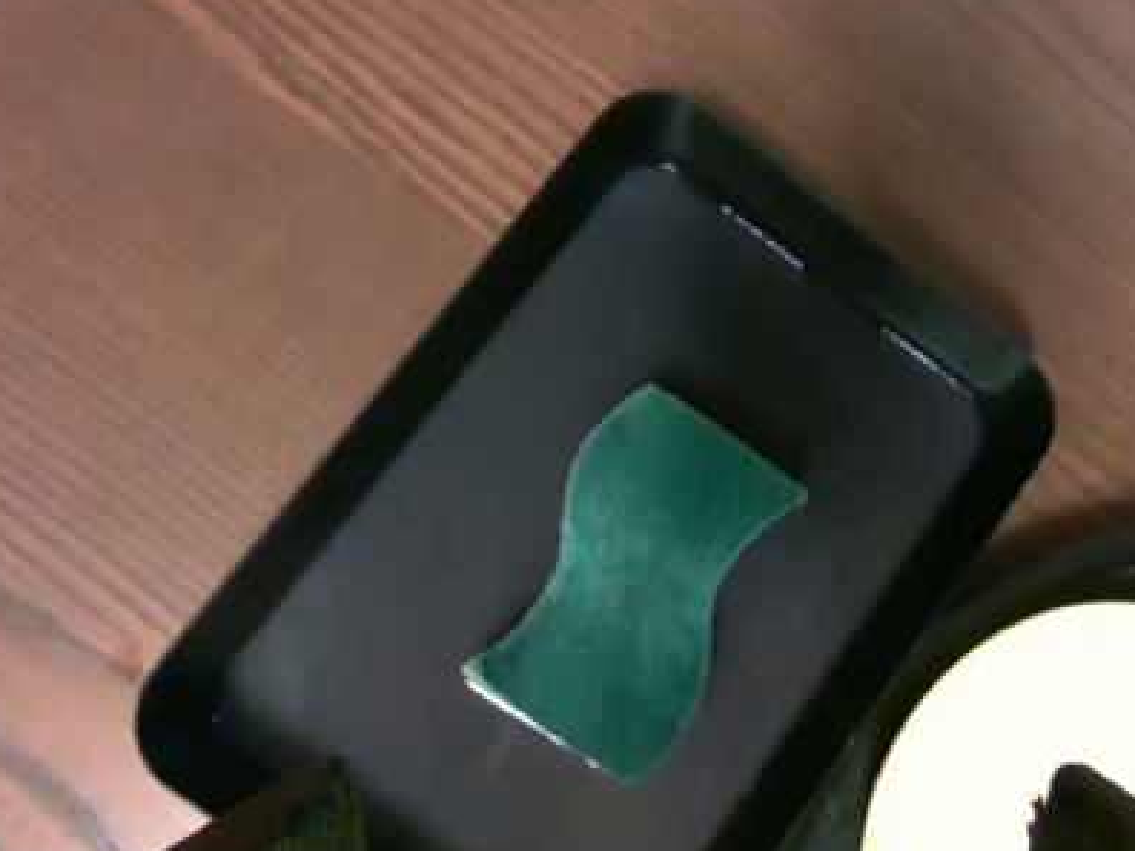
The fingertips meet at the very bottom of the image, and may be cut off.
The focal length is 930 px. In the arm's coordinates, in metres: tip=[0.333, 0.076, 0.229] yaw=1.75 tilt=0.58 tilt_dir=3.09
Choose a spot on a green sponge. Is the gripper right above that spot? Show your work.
Green sponge: pixel (594, 671)
Spot straight below the gripper: (599, 654)
Error right in the image ≈ -0.001 m
Error up in the image ≈ -0.006 m
Image right, in the arm's axes = (cos(yaw), sin(yaw)) = (cos(1.75), sin(1.75)) = (-0.178, 0.984)
Image up, in the arm's axes = (-sin(yaw), cos(yaw)) = (-0.984, -0.178)
Move = error right · image right + error up · image up = -0.001 · (-0.178, 0.984) + (-0.006) · (-0.984, -0.178) = (0.006, 0.000) m
New position = tip + move = (0.333, 0.076) + (0.006, 0.000) = (0.339, 0.076) m
Distance to move = √(0.006² + 0.000²) = 0.006 m
Lined up (within 0.02 m)? 0.006 < 0.02, so yes
